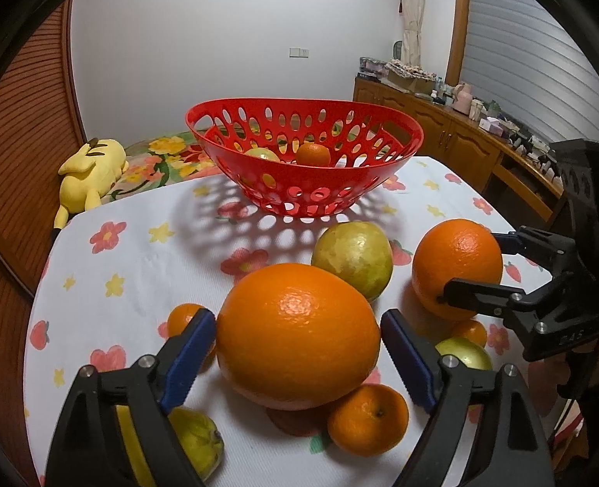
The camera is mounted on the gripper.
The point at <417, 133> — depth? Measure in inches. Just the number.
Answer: 8
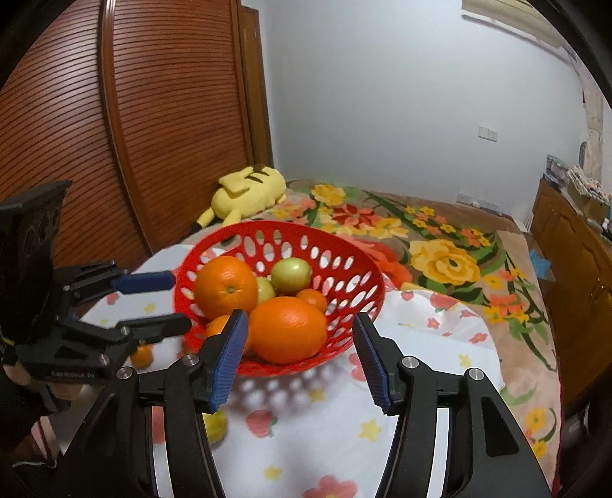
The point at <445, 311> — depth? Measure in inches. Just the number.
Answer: 19
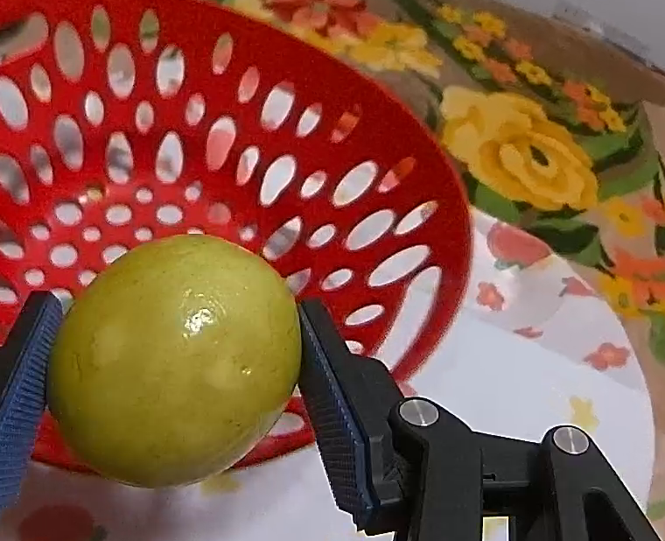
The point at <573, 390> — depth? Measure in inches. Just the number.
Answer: 11
